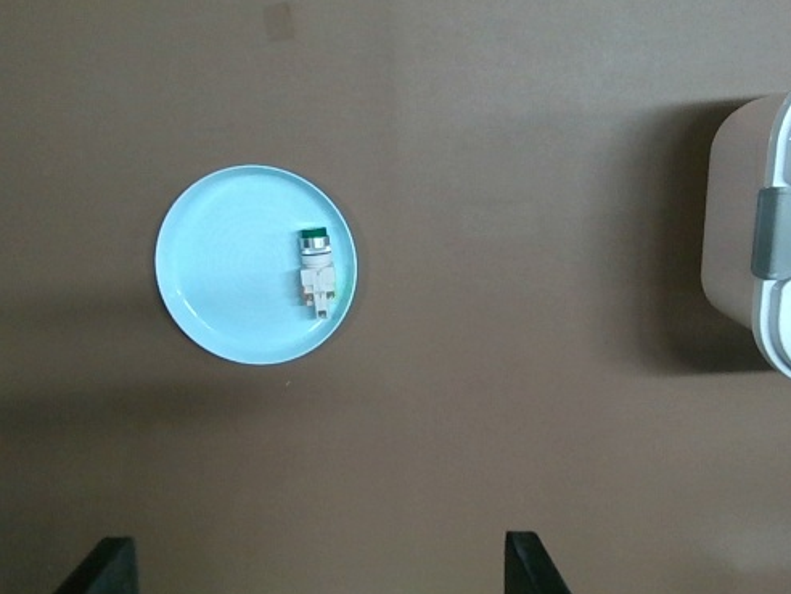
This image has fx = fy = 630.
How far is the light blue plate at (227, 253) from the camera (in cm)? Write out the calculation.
True span ≈ 18.4 cm
Opposite edges: (156, 264), (356, 264)
Span in the image = 356 - 156 = 200 px
Distance from the camera = focal length × true span / span in the image = 630 × 18.4 / 200 = 58.0 cm
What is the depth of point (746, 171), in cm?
47.2
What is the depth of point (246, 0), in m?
0.53
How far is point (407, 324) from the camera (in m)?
0.60
